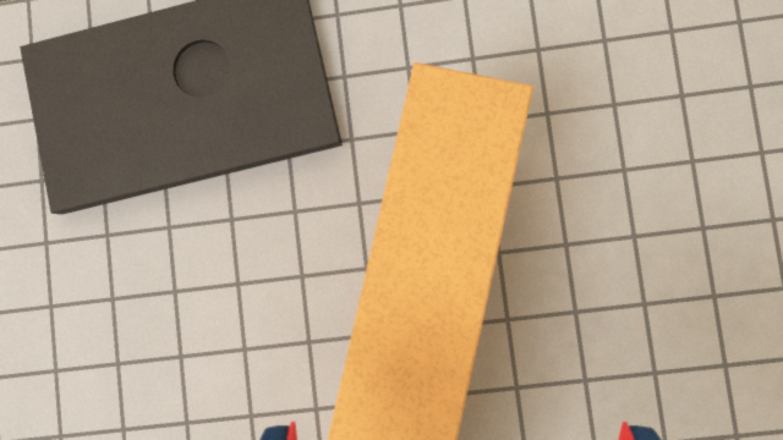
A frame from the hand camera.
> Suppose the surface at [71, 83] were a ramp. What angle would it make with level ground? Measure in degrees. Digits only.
0
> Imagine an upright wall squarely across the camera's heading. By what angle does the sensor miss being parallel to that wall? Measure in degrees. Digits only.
84
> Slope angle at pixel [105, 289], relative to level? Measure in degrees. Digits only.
0
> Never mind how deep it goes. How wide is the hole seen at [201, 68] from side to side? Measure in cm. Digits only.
3
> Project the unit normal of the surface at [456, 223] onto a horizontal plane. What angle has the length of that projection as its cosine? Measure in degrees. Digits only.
90
